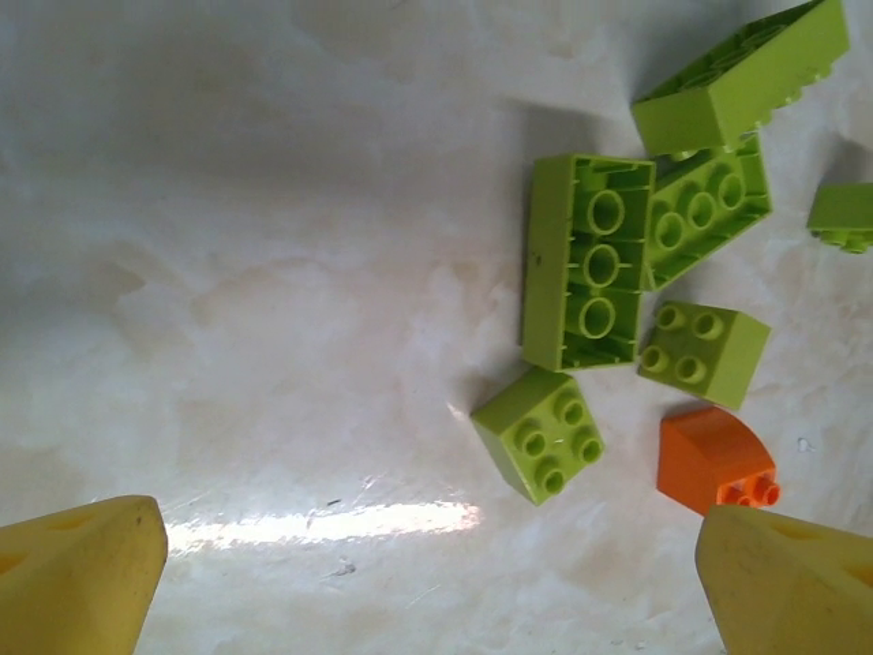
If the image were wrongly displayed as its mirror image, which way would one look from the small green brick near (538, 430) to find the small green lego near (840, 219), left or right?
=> left
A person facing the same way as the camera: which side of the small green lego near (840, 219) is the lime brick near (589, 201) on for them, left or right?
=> left
